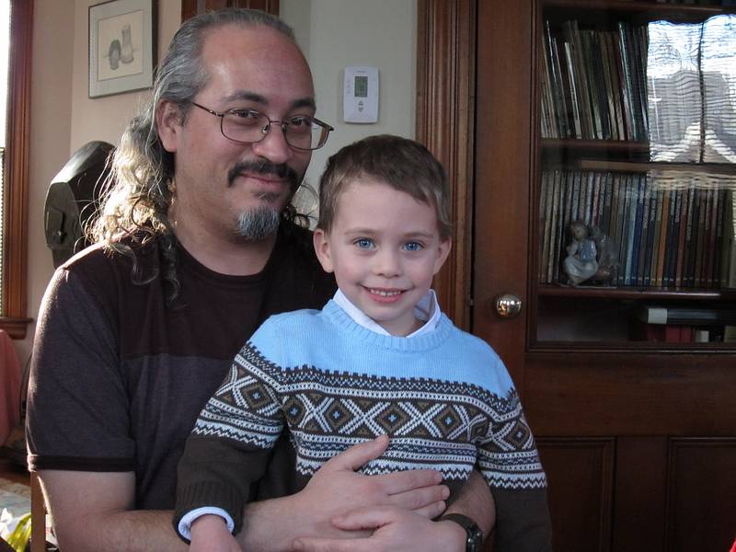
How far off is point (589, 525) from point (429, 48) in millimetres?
1425

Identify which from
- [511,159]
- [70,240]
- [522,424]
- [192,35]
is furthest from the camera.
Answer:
[70,240]

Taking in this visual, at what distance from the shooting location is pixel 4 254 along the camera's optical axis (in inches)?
183

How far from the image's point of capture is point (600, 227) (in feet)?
8.05

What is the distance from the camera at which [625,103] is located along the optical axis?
8.03 feet

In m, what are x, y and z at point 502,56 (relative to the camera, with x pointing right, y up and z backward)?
(0.38, 0.61, -2.43)

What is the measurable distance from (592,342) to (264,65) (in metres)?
1.37

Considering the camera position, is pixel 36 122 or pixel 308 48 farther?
pixel 36 122

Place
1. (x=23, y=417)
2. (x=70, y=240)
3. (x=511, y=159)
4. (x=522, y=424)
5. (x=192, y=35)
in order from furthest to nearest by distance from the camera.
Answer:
(x=23, y=417), (x=70, y=240), (x=511, y=159), (x=192, y=35), (x=522, y=424)

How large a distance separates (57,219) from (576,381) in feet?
7.64

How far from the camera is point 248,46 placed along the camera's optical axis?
1.51m

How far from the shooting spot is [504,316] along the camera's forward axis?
7.97 ft

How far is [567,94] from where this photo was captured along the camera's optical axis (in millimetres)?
2453

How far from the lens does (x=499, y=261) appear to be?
2.44 m

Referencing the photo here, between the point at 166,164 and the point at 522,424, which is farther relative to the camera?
the point at 166,164

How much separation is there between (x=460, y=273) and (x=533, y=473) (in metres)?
1.14

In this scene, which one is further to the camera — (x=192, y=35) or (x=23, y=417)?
(x=23, y=417)

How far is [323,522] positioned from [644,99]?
172 centimetres

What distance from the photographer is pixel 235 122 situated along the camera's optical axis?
4.84ft

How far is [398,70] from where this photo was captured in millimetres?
2537

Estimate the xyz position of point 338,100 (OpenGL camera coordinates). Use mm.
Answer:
(-88, 516, -2553)

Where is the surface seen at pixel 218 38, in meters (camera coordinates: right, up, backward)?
(-0.26, 0.42, -1.54)

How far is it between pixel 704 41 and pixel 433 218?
1590mm
